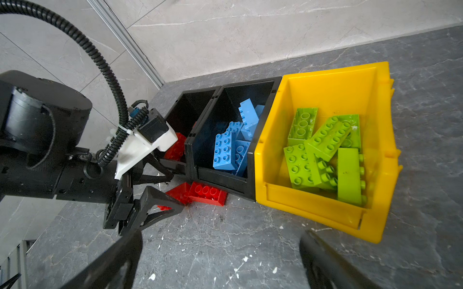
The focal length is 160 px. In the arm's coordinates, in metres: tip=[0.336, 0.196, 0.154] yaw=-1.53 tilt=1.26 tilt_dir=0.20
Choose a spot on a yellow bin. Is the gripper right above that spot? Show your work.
Yellow bin: pixel (313, 210)
Going straight down, the gripper lands at: (272, 270)
Error right in the picture ≈ 0.062 m
Error up in the picture ≈ 0.043 m
Picture right, in the arm's axes = (cos(yaw), sin(yaw)) = (cos(-1.53), sin(-1.53)) = (0.041, -0.999)
Picture up, in the arm's axes = (-sin(yaw), cos(yaw)) = (0.999, 0.041)
Move = error right × picture right + error up × picture up = 0.062 × (0.041, -0.999) + 0.043 × (0.999, 0.041) = (0.045, -0.060) m
Target = tip + move = (0.336, 0.196) + (0.045, -0.060) = (0.381, 0.136) m
Length of the move = √(0.045² + (-0.060)²) = 0.075 m
Lined up (within 0.02 m)? 0.075 ≥ 0.02, so no
